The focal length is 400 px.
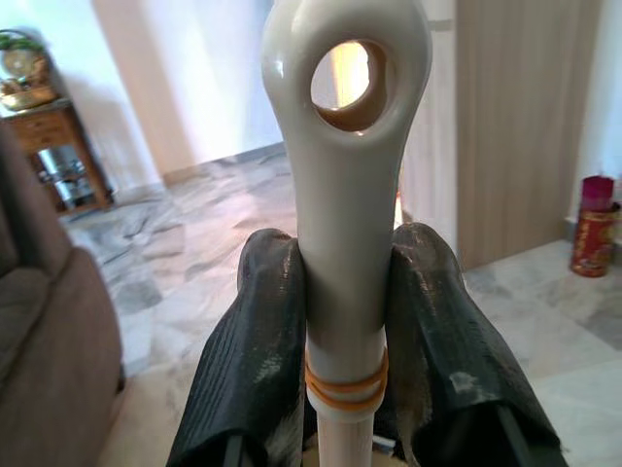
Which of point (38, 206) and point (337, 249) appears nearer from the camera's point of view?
point (337, 249)

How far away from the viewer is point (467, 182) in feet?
3.611

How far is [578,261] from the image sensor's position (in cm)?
112.1

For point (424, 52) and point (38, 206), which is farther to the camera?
point (38, 206)

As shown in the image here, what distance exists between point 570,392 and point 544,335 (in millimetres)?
157

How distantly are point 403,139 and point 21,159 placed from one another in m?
1.036

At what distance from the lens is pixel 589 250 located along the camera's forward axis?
1.084 m

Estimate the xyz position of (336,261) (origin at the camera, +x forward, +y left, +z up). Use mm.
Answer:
(79, -4, -6)

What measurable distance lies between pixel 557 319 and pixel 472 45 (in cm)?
71.3

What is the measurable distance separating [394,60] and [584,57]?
125.2 centimetres

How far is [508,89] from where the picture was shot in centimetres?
100.2

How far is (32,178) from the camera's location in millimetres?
872

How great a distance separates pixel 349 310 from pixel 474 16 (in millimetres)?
1021

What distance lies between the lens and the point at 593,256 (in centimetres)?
108.6

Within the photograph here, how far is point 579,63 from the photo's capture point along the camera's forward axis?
3.368 ft

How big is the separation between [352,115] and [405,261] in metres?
0.031

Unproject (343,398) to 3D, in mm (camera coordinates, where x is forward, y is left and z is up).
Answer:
(102, -8, -43)

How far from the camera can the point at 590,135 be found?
1.112m

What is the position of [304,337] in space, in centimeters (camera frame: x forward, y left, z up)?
(6.9, 0.2, -1.8)

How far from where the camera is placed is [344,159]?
0.067 metres

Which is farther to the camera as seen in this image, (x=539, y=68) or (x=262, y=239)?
(x=539, y=68)

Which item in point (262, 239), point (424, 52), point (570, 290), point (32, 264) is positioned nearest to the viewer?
point (424, 52)

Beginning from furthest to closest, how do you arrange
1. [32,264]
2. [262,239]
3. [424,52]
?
[32,264] → [262,239] → [424,52]
